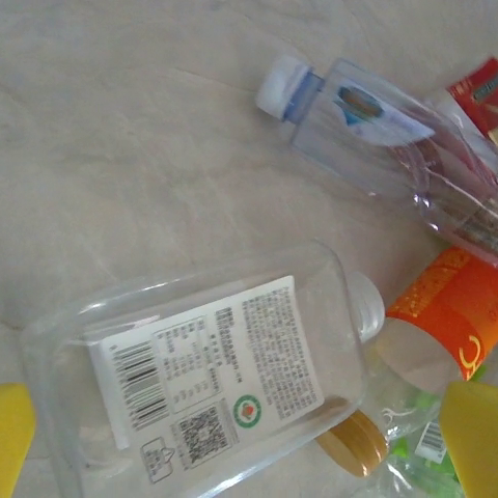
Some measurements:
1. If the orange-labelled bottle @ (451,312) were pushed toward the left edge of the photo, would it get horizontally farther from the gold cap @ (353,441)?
no
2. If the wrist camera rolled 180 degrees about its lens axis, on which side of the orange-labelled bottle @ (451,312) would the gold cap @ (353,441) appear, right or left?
right
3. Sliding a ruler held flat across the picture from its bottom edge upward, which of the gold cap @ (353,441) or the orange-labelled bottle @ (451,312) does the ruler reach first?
the gold cap
